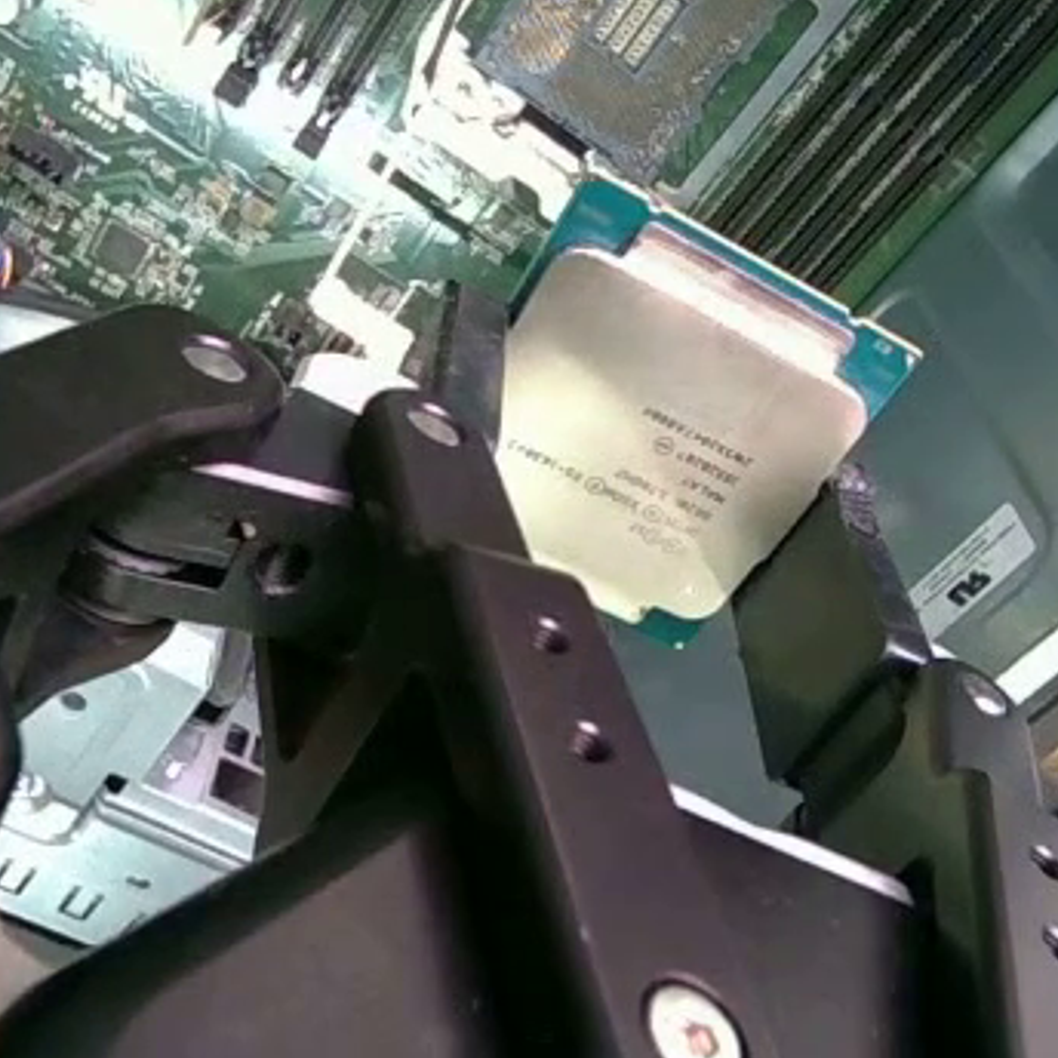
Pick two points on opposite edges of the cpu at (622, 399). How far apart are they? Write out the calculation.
True size ≈ 4.3 cm
Endpoints: (506, 333), (807, 506)
Apparent size = √((807 - 506)² + (506 - 333)²) = 347 px
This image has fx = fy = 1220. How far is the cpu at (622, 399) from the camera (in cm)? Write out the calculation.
Distance from the camera = focal length · true size / apparent size = 1220 · 4.3 / 347 = 15.1 cm
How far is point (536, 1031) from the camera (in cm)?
6.3
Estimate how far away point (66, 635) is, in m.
0.099
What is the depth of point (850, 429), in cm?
14.5
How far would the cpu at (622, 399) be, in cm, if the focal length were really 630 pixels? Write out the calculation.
Distance from the camera = focal length · true size / apparent size = 630 · 4.3 / 347 = 7.8 cm
